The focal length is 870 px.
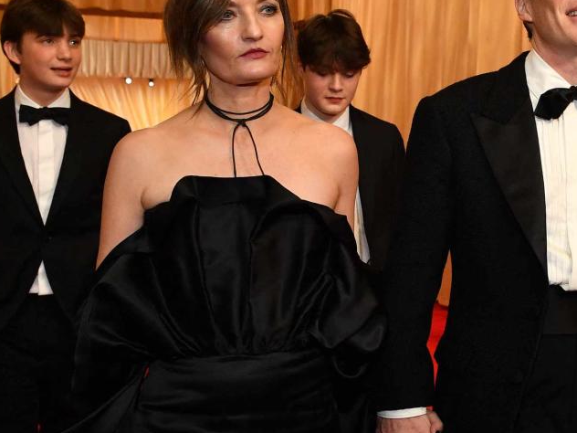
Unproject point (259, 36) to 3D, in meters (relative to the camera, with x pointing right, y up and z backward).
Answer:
(-0.06, 0.38, -1.84)

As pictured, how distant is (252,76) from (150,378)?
0.66 metres

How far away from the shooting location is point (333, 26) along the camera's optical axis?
3179 millimetres

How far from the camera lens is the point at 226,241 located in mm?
1785

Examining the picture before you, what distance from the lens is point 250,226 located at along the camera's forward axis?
1784 mm

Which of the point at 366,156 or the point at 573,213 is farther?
the point at 366,156

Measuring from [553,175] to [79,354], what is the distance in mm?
1070

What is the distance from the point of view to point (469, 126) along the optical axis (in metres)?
1.87

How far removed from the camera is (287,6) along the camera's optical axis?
6.50ft

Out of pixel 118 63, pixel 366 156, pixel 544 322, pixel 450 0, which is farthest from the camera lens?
pixel 118 63

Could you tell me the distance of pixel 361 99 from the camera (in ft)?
32.7

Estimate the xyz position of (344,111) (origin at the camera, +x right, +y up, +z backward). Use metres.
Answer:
(0.21, 0.38, -3.16)

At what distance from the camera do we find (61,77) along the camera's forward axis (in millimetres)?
3151

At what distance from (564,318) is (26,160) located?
2.04 m

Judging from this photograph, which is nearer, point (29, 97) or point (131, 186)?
point (131, 186)

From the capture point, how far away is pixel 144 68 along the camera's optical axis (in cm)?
985

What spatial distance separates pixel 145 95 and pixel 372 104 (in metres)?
2.68

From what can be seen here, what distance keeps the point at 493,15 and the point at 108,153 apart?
199 inches

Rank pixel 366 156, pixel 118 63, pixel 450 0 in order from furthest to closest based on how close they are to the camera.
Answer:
pixel 118 63 > pixel 450 0 > pixel 366 156

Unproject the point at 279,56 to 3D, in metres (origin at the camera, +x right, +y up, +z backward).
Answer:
(-0.02, 0.37, -1.98)

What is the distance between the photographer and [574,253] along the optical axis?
1.78 m

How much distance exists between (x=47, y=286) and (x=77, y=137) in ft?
1.74
